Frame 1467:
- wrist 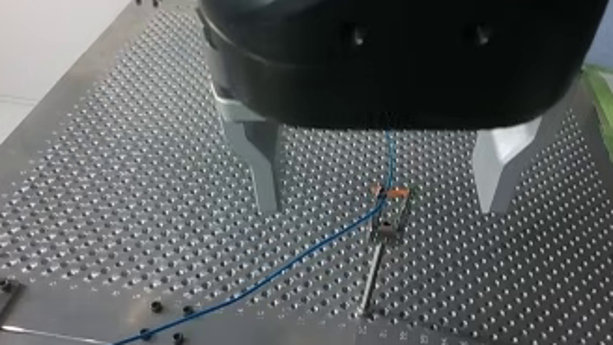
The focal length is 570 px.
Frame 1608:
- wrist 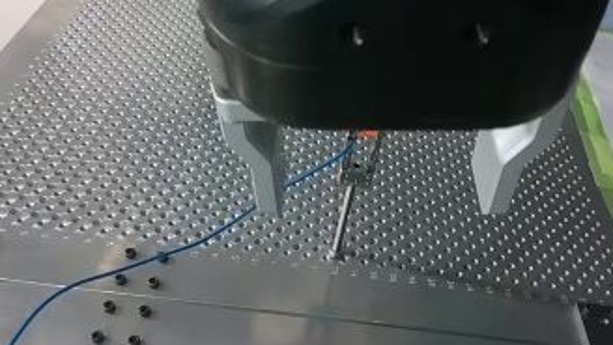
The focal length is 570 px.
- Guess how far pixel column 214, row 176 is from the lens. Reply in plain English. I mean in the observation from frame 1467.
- 699 mm.
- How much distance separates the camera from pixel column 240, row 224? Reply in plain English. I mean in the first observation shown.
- Around 641 mm.
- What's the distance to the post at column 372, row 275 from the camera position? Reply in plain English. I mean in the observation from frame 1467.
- Somewhere near 527 mm.
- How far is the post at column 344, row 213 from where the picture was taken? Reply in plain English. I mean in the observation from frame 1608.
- About 541 mm.
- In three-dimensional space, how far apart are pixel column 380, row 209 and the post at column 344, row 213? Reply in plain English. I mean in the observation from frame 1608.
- It comes to 107 mm.
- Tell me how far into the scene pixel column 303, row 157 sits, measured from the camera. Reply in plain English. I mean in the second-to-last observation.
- 743 mm, roughly.
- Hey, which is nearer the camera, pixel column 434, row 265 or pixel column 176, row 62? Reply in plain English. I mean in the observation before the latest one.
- Pixel column 434, row 265 is closest.
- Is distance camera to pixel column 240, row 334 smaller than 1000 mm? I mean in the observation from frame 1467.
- Yes.
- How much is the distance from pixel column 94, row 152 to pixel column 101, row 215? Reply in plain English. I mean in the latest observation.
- About 98 mm.
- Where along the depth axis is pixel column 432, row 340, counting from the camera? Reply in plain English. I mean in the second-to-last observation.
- Around 545 mm.
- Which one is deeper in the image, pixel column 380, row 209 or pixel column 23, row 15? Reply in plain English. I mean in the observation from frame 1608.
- Pixel column 23, row 15 is further away.
